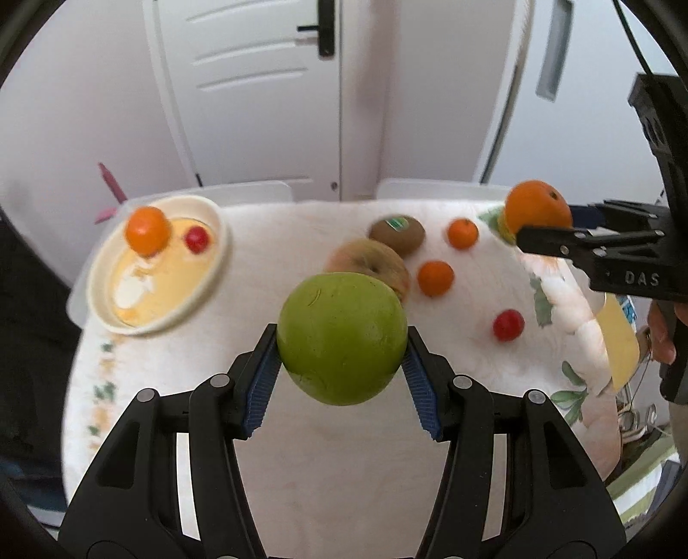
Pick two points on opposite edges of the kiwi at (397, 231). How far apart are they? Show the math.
Real span ≈ 5.2 cm
Edges: (379, 220), (420, 245)
Span in pixels = √((420 - 379)² + (245 - 220)²) = 48 px
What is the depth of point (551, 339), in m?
0.219
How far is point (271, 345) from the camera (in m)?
0.095
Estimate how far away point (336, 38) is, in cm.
73.6
